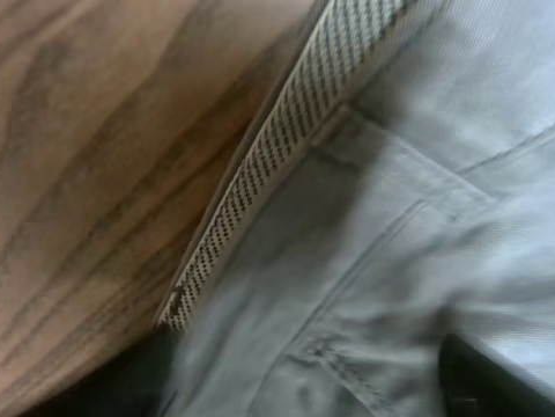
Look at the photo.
Query: Advance the TCP 1 centimeter along its approach direction: would it remain short of the grey cloth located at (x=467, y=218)? (yes/no)
Result: Yes
Query: The grey cloth sits on which side of the fingers, left or right? Use a full sentence.
Result: Relative to my fingers, the grey cloth is on my right.
Query: Along the tool's up/down axis, how far is the grey cloth from the gripper's pointing line? In cm, please. Roughly is fine. Use a full sentence.
Result: In the wrist view, the vertical jog that puts the tool tip in line with the grey cloth is 2 centimeters up.
